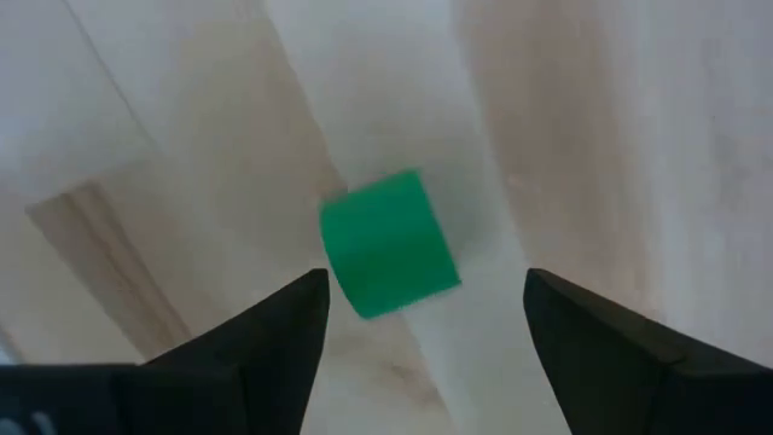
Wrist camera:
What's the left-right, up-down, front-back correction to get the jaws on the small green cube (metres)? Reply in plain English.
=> The fingertips need to go 0.012m left, 0.015m up and 0.007m back.
